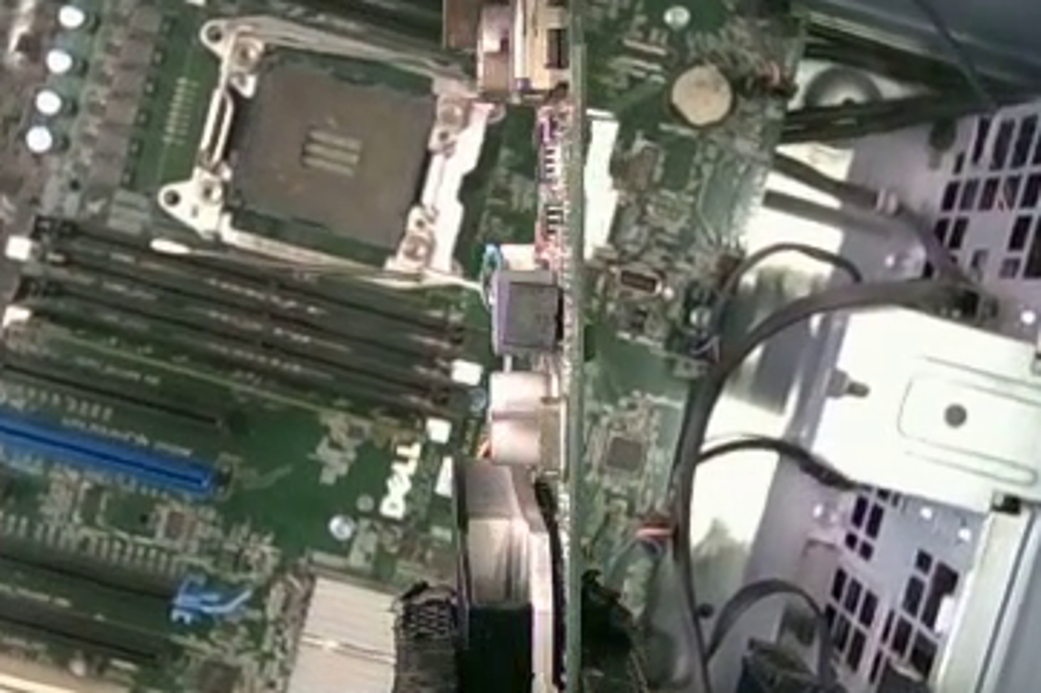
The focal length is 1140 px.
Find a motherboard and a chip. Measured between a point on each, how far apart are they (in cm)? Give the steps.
Motherboard: at (162, 188), depth ≈ 37.5 cm
Chip: at (329, 153), depth ≈ 37.5 cm
Gap in the image plane ≈ 5.6 cm
Depth gap = 37.5 - 37.5 = 0.0 cm
Straight-line distance = √(gap in the image plane² + depth gap²) = √(5.6² + 0.0²) = 5.6 cm
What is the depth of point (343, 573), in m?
0.383
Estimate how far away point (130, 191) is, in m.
0.374
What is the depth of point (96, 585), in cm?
38.0
